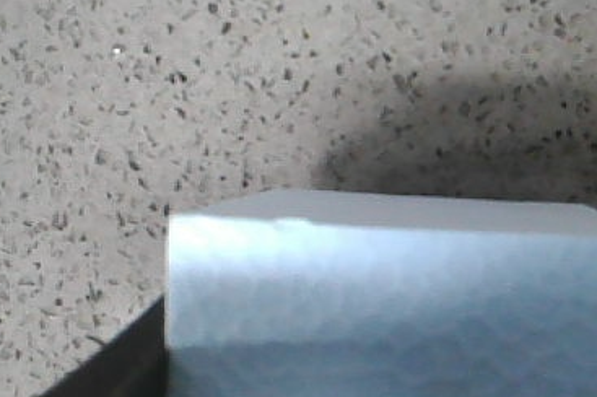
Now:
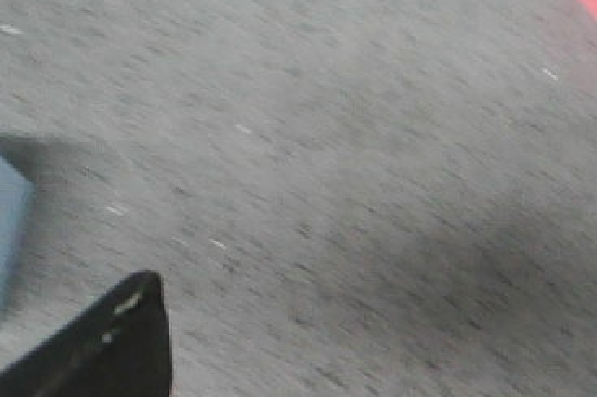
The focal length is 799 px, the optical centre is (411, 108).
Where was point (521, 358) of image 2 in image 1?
out of view
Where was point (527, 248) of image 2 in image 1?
out of view
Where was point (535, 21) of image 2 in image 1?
out of view
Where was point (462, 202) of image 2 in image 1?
out of view
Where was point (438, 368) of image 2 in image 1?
out of view
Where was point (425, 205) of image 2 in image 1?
out of view
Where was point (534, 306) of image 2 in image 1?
out of view
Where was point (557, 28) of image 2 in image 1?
out of view
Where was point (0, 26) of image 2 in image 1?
out of view
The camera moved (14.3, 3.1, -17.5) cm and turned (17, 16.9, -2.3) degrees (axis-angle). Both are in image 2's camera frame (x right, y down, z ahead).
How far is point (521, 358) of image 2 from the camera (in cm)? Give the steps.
Same point in image 1: out of view, so can't triangulate
Depth by eye: about 33.9 cm
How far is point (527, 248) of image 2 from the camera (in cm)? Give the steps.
Same point in image 1: out of view, so can't triangulate
Depth by eye: about 35.6 cm
